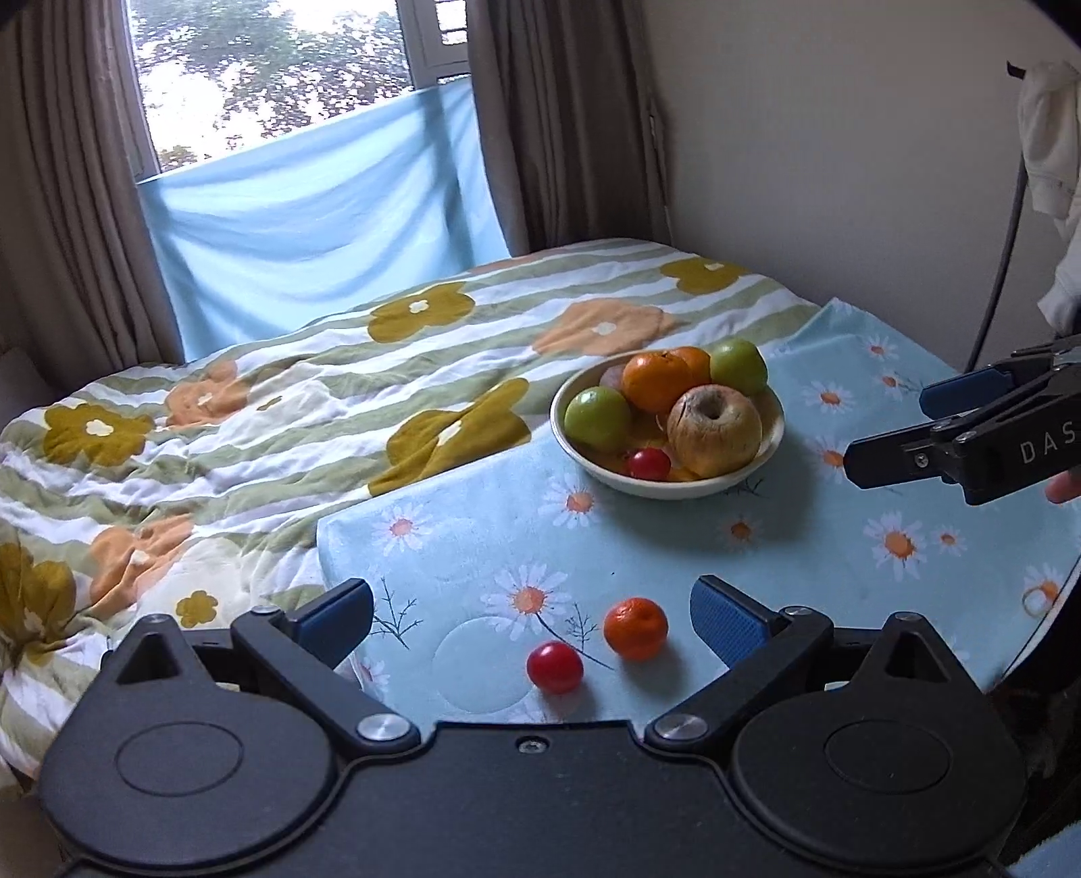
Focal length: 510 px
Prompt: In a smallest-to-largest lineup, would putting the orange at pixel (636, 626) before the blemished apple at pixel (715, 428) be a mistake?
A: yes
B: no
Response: B

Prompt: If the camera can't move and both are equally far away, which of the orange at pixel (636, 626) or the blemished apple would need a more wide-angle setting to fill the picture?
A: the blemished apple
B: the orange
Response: A

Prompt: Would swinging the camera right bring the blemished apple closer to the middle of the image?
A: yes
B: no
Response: A

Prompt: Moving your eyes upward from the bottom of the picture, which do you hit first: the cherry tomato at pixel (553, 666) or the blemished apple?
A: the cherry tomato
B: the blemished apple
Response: A

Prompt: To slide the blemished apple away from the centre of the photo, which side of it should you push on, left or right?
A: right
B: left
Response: B

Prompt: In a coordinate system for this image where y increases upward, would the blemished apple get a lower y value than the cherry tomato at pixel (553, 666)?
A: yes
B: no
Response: B

